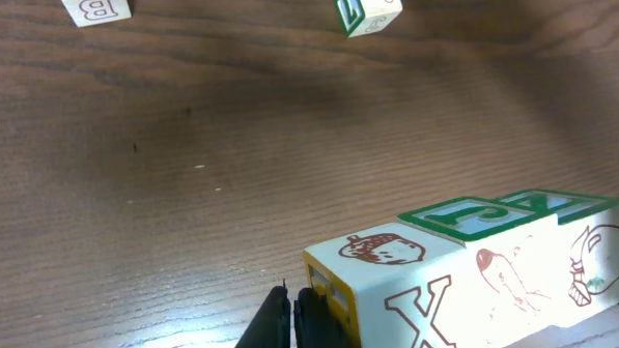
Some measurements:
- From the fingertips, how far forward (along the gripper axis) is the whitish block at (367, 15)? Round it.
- 17 cm
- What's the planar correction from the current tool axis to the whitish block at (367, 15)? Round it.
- 5 cm to the right, then 8 cm up
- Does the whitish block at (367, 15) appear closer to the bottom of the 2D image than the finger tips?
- no
